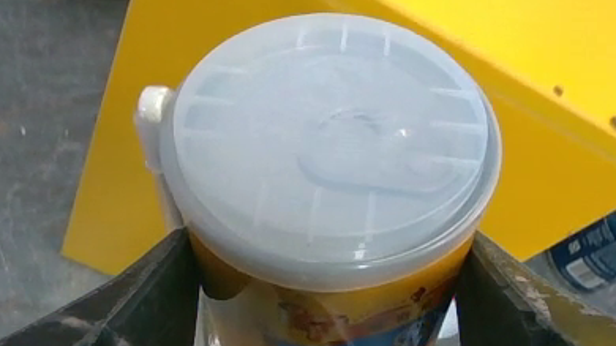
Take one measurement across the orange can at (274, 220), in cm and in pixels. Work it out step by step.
Actual size ≈ 6.0 cm
Edge pixels: (167, 182), (454, 284)
Apparent size = √((454 − 167)² + (284 − 182)²) = 305 px
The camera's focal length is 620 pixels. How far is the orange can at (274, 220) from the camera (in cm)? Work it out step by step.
Distance from the camera = focal length × actual size / apparent size = 620 × 6.0 / 305 = 12.2 cm
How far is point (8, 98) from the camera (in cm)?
51.1
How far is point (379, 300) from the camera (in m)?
0.11
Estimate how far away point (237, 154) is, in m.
0.11
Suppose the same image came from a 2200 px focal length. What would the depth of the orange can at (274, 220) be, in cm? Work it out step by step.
Distance from the camera = focal length × actual size / apparent size = 2200 × 6.0 / 305 = 43.3 cm
